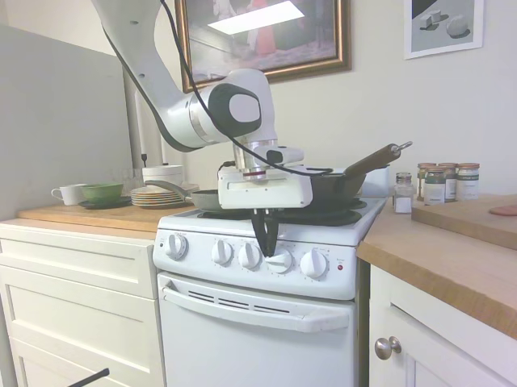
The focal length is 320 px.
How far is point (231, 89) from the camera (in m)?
0.497
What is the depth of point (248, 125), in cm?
51.6
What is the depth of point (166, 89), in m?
0.551
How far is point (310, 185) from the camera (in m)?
0.575
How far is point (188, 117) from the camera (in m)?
0.517
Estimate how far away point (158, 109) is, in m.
0.551
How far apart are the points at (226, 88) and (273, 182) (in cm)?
18.4
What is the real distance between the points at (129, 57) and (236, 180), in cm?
27.6
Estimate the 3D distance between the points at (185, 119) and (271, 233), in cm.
25.8
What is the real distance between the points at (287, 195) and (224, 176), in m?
0.147
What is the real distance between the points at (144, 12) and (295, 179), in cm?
32.9
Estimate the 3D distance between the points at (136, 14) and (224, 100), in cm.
15.8
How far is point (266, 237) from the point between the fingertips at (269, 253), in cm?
3.8
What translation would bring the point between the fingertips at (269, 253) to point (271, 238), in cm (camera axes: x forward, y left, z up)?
-2.0, -0.2, 3.3
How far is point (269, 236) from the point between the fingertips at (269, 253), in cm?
4.1
